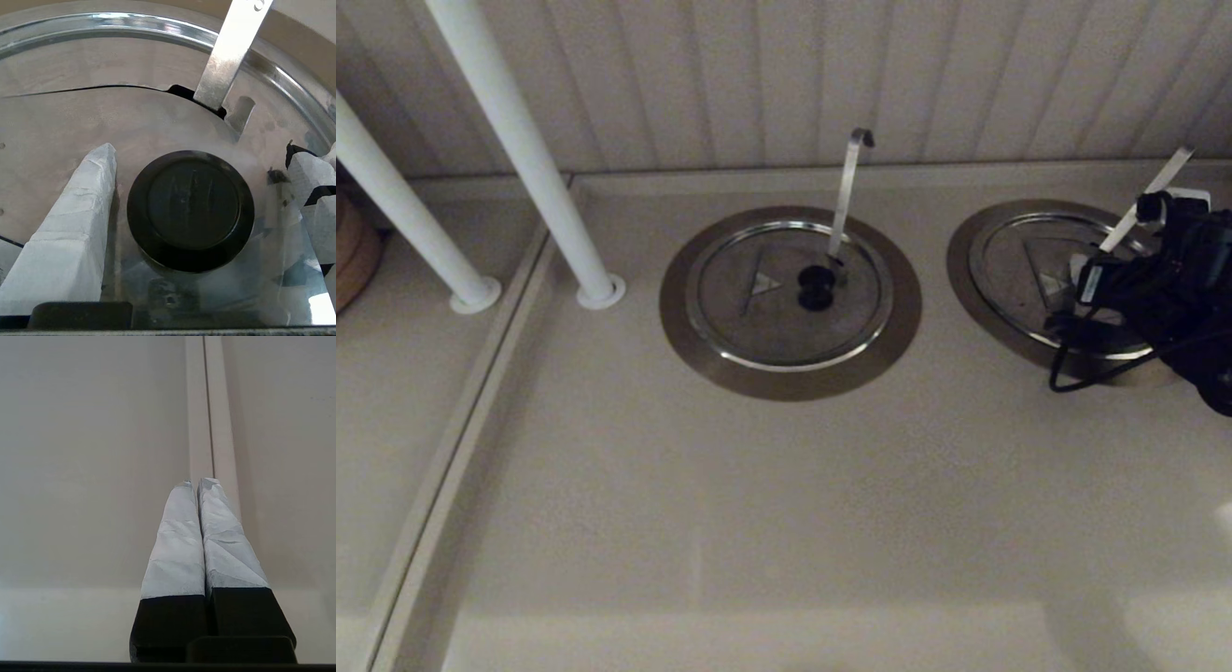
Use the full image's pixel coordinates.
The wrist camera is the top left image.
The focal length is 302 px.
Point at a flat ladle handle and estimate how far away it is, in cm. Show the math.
Position in the image: (231, 50)
Edge pixels: (215, 42), (244, 56)
Span in the image = √((244 − 215)² + (56 − 42)²) = 32 px
Actual span ≈ 1.4 cm
Depth = focal length × actual span ÷ span in the image = 302 × 1.4 ÷ 32 = 13.2 cm
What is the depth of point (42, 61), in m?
0.147
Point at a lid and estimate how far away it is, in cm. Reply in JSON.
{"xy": [56, 125], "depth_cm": 13.1}
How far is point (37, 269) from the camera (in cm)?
7.0
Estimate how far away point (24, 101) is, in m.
0.134
